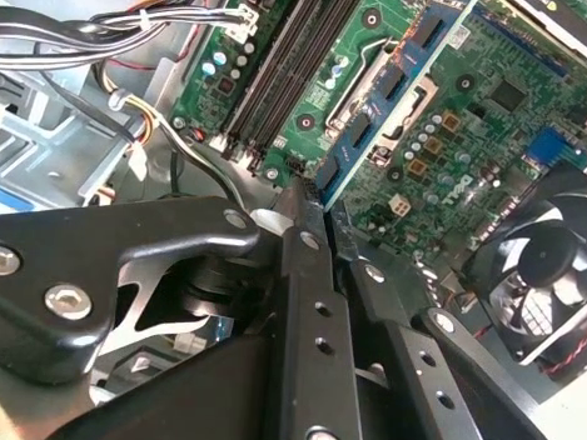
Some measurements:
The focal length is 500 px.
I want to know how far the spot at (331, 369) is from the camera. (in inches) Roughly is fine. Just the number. 3
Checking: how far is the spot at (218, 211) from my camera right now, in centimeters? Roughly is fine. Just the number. 12
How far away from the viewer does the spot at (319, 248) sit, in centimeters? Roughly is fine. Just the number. 13
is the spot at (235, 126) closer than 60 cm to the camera Yes.
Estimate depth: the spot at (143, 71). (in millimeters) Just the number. 330
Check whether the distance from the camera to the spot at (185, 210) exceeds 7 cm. Yes.
